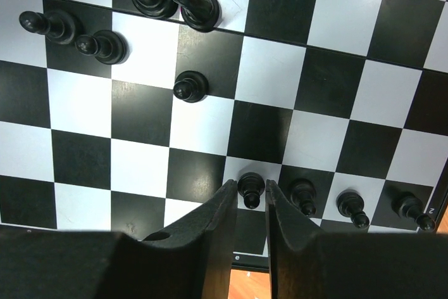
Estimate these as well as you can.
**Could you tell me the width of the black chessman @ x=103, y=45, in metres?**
0.020 m

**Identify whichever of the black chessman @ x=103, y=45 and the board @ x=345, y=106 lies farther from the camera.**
the board

